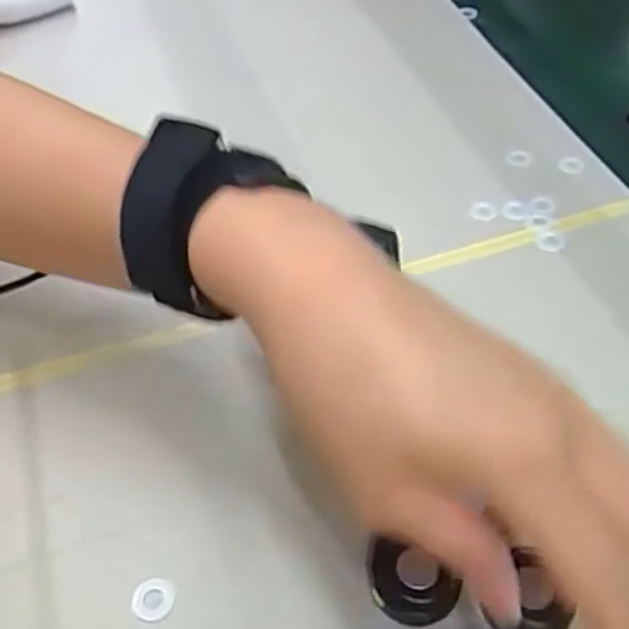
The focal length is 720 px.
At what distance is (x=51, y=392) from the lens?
303 millimetres

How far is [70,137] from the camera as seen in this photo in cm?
24.8

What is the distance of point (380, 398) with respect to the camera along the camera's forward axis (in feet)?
0.54

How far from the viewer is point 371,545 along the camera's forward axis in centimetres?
24.6

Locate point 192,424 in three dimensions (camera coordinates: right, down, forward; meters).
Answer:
(-0.049, 0.045, 0.291)

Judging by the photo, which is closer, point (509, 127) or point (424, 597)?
point (424, 597)

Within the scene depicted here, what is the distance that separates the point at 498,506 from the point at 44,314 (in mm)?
249

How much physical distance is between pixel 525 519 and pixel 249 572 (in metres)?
0.12

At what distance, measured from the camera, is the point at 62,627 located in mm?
233

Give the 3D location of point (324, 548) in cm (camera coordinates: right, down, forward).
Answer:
(0.3, 8.2, 24.9)

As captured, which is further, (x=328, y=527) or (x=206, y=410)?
(x=206, y=410)

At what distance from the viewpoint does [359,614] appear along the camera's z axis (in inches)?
9.16

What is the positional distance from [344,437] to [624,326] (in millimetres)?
187

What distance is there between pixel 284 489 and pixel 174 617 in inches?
2.29

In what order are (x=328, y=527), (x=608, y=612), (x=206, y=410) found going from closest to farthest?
(x=608, y=612), (x=328, y=527), (x=206, y=410)

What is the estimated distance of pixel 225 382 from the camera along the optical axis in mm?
301

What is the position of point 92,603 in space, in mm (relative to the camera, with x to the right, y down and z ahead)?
(-74, 96, 238)

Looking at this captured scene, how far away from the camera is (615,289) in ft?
1.05

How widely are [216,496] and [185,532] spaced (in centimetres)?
1.8

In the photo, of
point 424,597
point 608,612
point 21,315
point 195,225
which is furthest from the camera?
point 21,315

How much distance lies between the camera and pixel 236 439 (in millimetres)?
283

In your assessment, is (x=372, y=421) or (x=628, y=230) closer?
(x=372, y=421)

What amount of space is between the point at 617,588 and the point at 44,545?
0.19m
